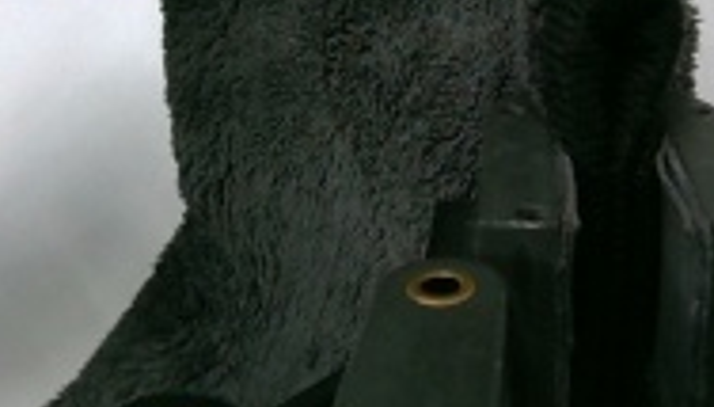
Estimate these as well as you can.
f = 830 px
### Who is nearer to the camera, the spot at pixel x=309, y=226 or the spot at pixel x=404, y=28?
That's the spot at pixel x=404, y=28.

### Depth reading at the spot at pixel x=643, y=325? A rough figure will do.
9 cm, roughly.

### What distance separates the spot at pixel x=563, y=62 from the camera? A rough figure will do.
The spot at pixel x=563, y=62 sits about 9 cm away.

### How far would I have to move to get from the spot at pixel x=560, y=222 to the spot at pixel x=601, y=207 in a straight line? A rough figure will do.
Estimated: 2 cm.

